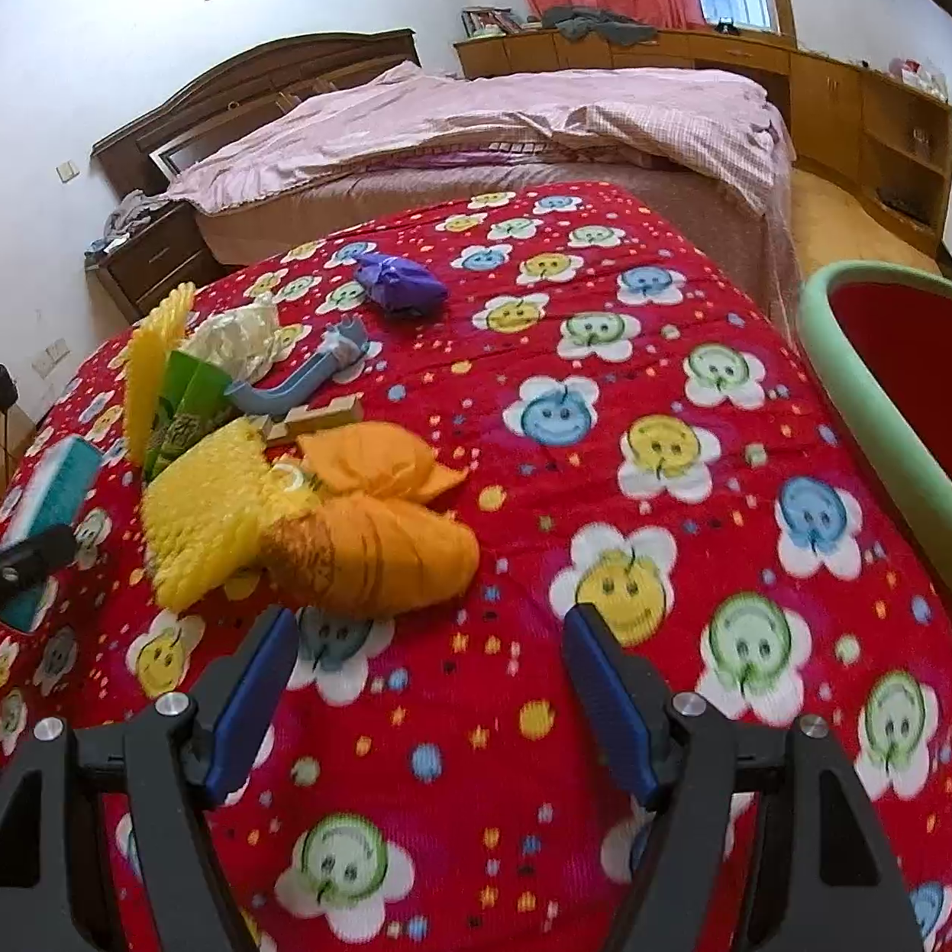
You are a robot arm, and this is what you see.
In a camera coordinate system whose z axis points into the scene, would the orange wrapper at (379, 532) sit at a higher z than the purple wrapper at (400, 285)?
no
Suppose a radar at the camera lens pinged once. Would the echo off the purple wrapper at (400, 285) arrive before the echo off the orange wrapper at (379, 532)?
no
